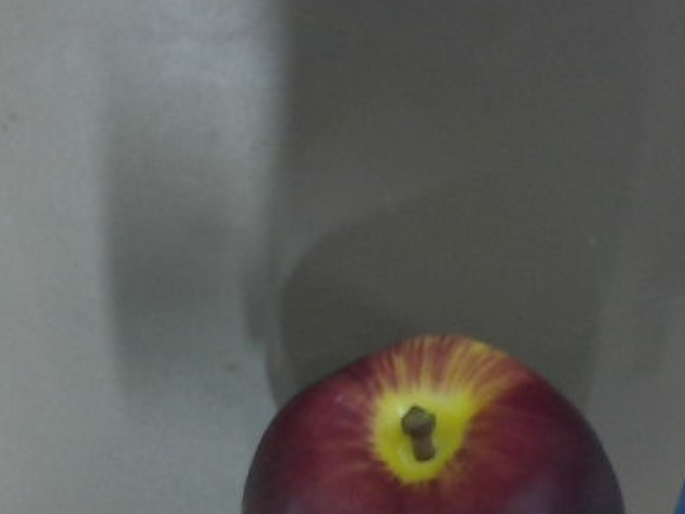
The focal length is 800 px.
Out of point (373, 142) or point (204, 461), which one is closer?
point (373, 142)

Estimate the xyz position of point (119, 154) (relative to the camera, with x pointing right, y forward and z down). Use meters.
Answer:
(-0.045, 0.170, -0.021)

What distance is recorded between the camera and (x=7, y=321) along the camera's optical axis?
0.182 m

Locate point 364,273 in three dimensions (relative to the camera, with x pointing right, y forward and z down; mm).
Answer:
(5, 183, 4)

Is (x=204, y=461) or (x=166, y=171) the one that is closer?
(x=166, y=171)

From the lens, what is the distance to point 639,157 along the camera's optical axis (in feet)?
0.579

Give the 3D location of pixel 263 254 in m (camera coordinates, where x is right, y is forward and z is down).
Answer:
(-0.017, 0.180, 0.000)

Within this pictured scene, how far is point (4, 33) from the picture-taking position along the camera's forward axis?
16.1cm

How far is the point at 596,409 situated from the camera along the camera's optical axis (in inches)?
7.89

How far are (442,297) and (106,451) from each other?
0.293ft

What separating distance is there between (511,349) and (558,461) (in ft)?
0.173

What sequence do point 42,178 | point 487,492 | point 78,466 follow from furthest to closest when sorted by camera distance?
point 78,466 → point 42,178 → point 487,492

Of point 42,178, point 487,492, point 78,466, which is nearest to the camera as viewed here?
point 487,492

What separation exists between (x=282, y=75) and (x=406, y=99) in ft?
0.085

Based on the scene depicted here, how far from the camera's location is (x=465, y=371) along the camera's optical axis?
157mm

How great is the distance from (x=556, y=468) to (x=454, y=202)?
0.210 ft

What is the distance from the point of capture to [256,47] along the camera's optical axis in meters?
0.164

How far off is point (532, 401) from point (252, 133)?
0.259 ft

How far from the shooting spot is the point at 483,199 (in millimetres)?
178

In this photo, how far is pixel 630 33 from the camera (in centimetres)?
16.7

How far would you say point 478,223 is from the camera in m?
0.180

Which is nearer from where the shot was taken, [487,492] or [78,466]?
[487,492]
